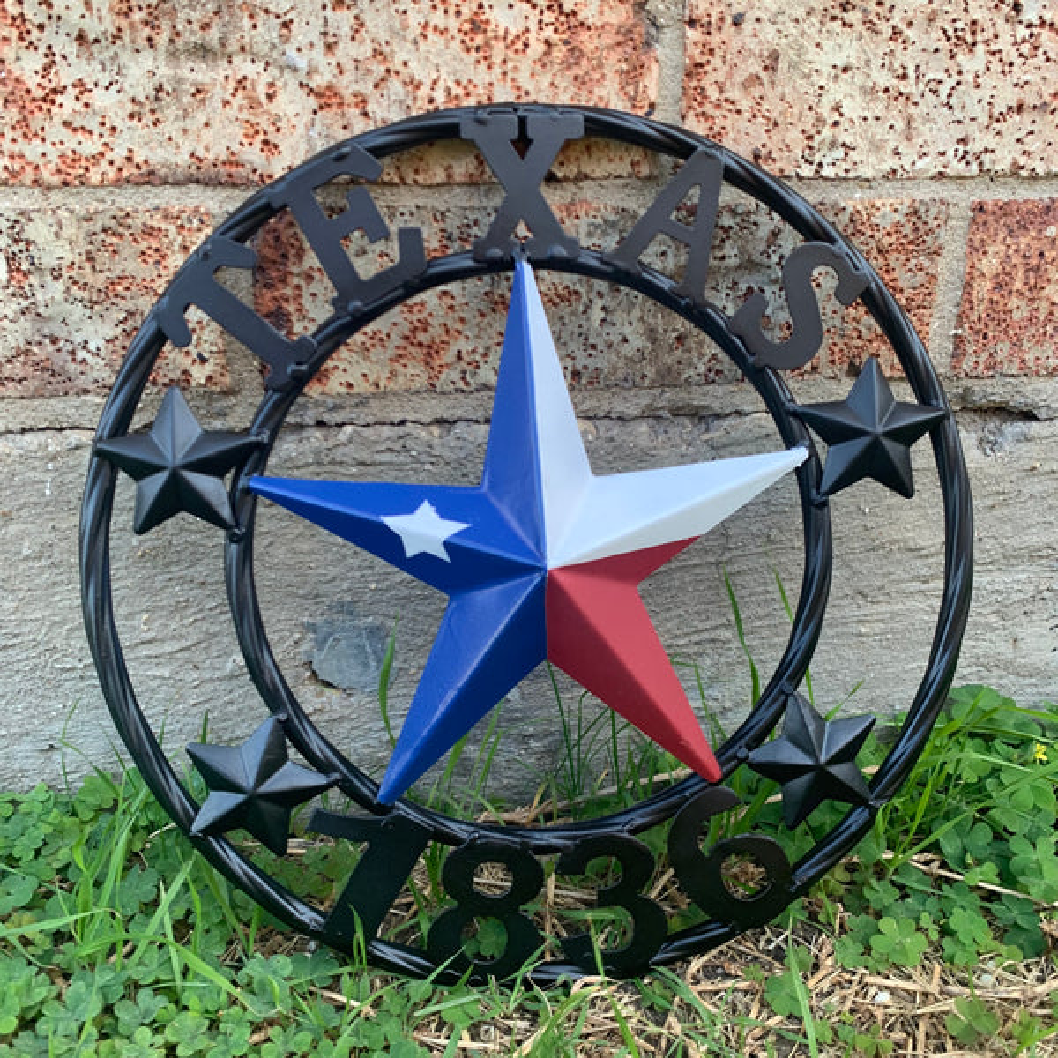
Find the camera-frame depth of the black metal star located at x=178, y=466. ~0.508 m
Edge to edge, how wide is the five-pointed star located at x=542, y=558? ~0.172 m
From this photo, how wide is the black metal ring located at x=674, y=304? ~0.296 m
